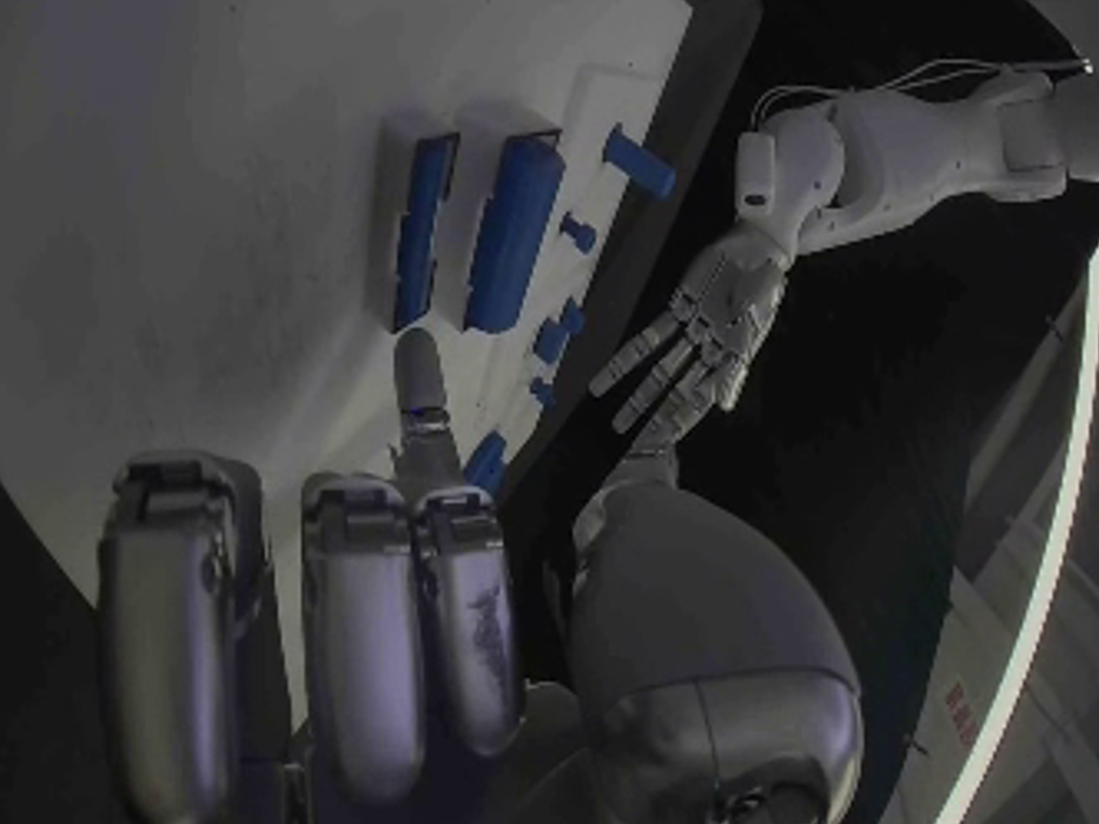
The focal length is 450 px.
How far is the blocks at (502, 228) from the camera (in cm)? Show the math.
Real size ≈ 2.4 cm
Opposite edges: (480, 222), (541, 239)
Size in the image = √((541 - 480)² + (239 - 222)²) = 63 px
Depth = focal length · real size / size in the image = 450 · 2.4 / 63 = 17.1 cm
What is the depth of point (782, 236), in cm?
37.6
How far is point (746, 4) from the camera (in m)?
0.403
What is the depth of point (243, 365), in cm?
12.4
